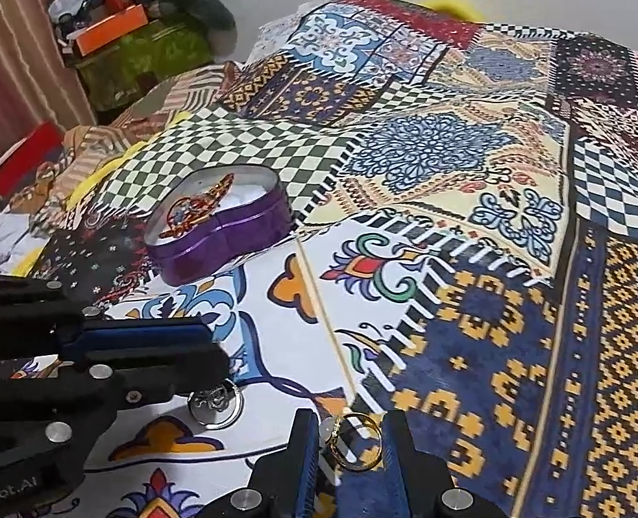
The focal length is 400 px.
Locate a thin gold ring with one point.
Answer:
(355,443)

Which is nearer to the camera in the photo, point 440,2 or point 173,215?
point 173,215

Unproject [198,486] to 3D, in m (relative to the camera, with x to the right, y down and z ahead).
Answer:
(-0.041, 0.072, 0.111)

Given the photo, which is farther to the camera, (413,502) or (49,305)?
(49,305)

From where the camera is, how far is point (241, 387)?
0.487 ft

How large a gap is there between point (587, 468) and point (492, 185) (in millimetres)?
164

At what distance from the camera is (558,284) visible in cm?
18.5

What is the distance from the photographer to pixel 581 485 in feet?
0.34

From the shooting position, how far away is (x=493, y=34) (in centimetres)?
60.8

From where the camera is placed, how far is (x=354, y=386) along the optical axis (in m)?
0.14

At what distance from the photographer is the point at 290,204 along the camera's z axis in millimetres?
296

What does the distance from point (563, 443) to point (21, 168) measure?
138.1 centimetres

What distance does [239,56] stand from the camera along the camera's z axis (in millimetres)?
1636

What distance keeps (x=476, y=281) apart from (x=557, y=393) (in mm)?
64

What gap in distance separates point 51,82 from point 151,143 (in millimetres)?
1586

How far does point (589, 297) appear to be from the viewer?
6.95 inches

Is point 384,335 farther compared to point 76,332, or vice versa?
point 384,335

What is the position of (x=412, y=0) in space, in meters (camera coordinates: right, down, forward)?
(0.297, -0.909, 1.155)
